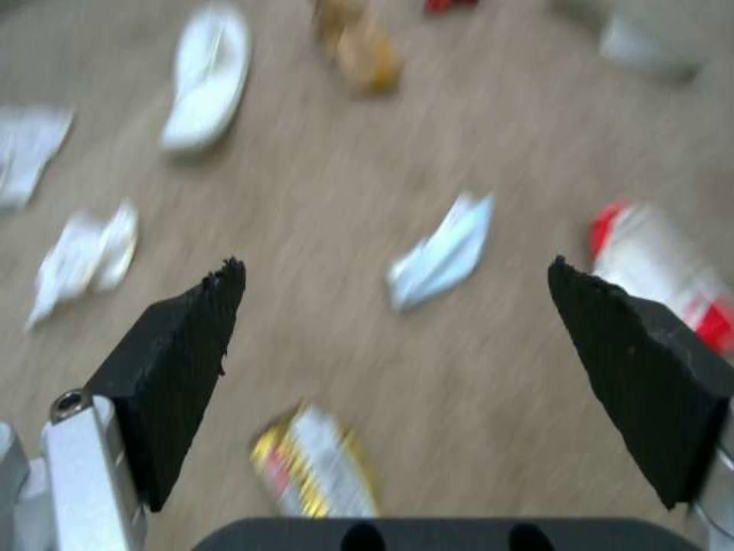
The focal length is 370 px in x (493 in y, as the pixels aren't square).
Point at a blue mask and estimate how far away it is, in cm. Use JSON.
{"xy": [441, 252], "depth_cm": 41.4}
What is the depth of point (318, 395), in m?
0.359
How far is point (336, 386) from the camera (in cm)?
36.4
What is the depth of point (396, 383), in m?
0.367
